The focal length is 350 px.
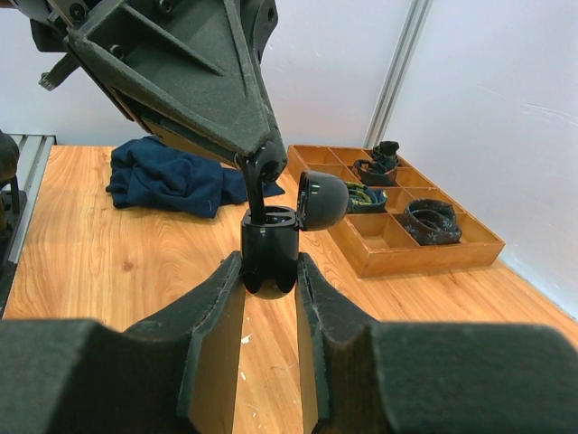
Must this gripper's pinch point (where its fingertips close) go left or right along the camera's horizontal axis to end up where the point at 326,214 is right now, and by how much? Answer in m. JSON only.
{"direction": "right", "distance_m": 0.020}

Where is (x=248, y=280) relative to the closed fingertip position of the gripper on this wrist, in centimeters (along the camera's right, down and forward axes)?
(-0.7, 0.4, -2.3)

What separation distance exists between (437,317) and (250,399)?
0.895 feet

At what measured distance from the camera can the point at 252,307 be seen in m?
0.414

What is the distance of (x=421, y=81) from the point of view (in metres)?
0.788

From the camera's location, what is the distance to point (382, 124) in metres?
0.905

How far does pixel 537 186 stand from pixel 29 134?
903 millimetres

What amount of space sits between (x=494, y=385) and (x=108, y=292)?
0.427 meters

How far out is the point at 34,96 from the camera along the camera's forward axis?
0.617 metres

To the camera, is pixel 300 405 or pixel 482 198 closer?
pixel 300 405

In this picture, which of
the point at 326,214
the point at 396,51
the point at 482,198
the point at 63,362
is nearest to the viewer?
the point at 63,362

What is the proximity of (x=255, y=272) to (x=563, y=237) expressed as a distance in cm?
61.5

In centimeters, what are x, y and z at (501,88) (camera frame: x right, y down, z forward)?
(38.4, -22.5, 62.0)

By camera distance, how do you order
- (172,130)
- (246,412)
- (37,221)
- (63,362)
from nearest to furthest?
(63,362) → (172,130) → (246,412) → (37,221)

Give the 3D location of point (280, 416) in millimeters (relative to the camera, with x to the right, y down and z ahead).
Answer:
(-5, 182, 315)

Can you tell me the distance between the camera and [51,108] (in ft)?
2.089

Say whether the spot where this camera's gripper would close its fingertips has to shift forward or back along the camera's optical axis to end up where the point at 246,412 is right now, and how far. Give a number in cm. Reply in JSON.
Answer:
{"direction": "forward", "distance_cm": 16.3}

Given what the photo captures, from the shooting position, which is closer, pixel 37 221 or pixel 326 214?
pixel 326 214

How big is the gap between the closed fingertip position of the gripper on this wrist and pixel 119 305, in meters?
0.300

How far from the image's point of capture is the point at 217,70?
0.428 feet

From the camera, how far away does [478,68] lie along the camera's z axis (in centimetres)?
65.9

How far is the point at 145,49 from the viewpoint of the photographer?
0.140 meters

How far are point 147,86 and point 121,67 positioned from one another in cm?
1.2

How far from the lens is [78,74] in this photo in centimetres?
62.3

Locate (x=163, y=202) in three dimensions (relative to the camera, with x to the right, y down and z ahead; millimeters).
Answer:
(-182, -18, 519)

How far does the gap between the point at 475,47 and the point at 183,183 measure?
59.8cm

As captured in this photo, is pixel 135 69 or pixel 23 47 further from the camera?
pixel 23 47
